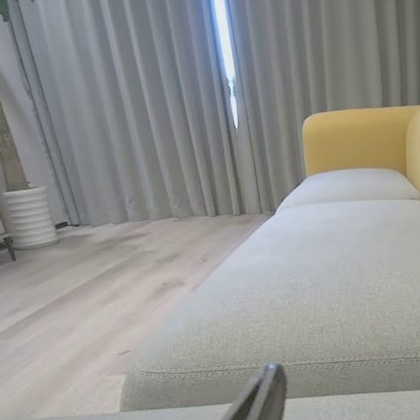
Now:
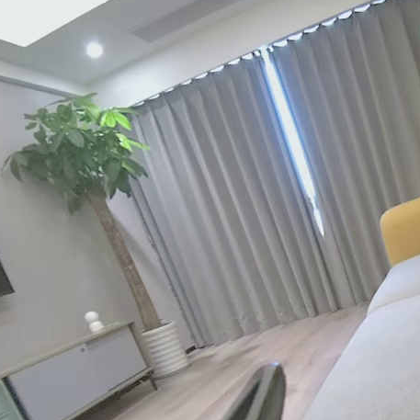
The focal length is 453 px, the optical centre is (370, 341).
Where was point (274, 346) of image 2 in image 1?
[163, 238]
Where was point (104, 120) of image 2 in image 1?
out of view
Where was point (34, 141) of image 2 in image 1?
out of view
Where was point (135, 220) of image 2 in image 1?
[9, 53]
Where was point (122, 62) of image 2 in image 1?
out of view
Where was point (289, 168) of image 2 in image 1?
[209, 39]
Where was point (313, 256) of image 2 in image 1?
[222, 149]
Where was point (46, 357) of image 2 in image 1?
out of view
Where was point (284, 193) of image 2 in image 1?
[199, 67]
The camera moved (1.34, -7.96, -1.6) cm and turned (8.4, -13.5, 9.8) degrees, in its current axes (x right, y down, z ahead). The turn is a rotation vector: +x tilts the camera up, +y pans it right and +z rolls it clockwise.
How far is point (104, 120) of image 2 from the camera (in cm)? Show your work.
Match in image 1: out of view, so can't triangulate
Depth ~ 295.3 cm
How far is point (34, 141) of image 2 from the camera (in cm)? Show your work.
Match in image 1: out of view, so can't triangulate
Depth ~ 289.0 cm
